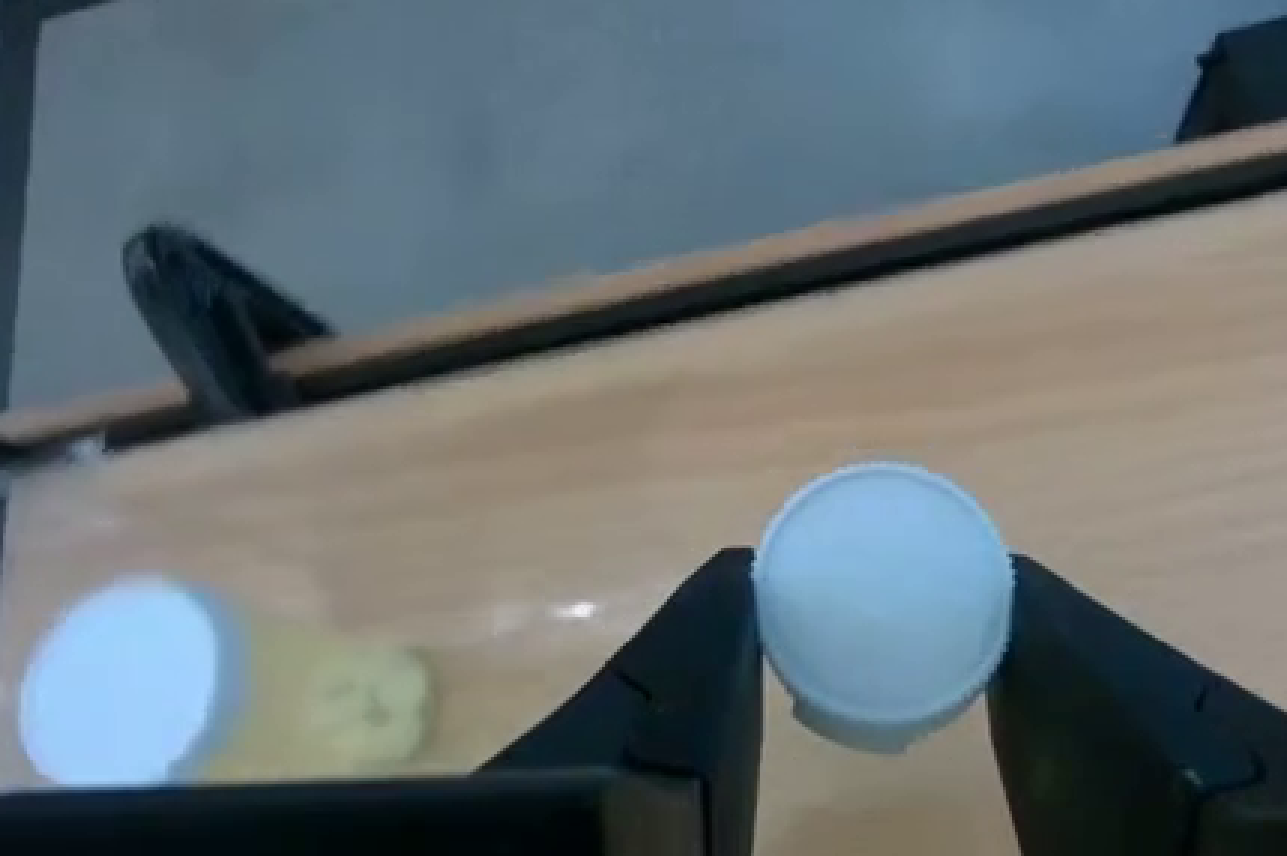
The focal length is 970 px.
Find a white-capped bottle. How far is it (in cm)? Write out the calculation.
Pixel: (881, 594)
Endpoints: (820, 476), (948, 719)
Size in the image = √((948 - 820)² + (719 - 476)²) = 275 px
Real size ≈ 2.7 cm
Distance from the camera = focal length · real size / size in the image = 970 · 2.7 / 275 = 9.5 cm
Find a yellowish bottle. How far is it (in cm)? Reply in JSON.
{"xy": [202, 683], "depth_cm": 11.7}
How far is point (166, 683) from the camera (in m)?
0.12
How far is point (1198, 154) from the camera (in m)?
0.22
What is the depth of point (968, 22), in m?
1.23
